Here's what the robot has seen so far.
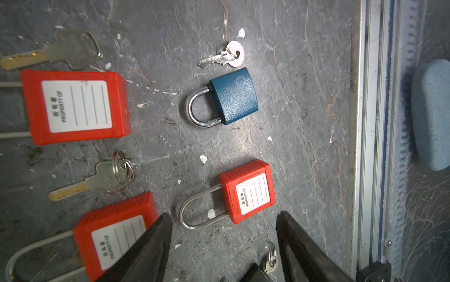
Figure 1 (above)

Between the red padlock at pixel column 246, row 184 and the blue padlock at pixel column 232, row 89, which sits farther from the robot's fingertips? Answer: the blue padlock
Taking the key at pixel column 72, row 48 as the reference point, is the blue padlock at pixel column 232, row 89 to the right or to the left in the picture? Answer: right
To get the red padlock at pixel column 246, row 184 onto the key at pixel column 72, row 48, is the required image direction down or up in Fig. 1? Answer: up
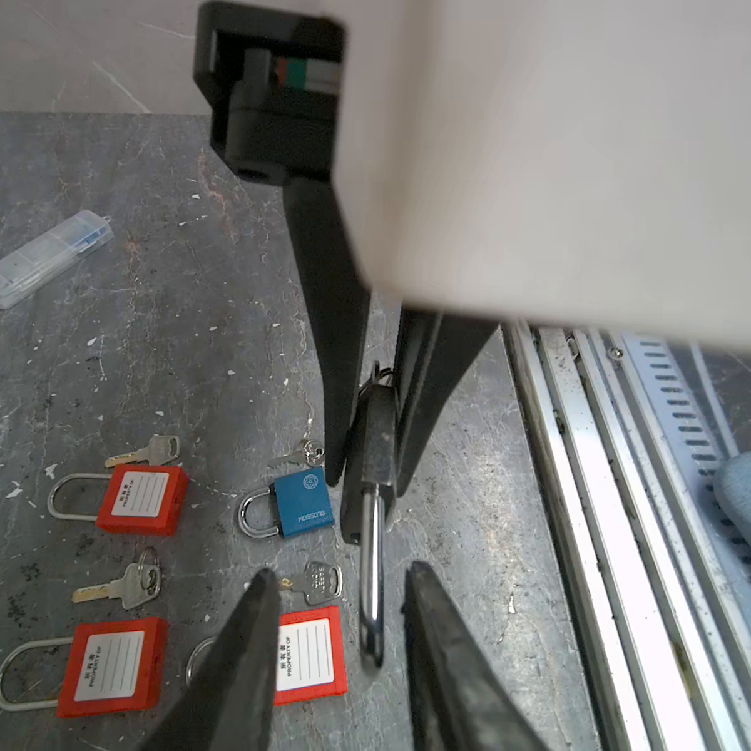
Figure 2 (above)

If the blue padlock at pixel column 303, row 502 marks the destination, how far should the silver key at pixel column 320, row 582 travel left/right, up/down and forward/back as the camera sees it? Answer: 12 mm to the left; 42 mm up; 16 mm forward
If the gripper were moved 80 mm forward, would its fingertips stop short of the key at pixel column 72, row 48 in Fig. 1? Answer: no
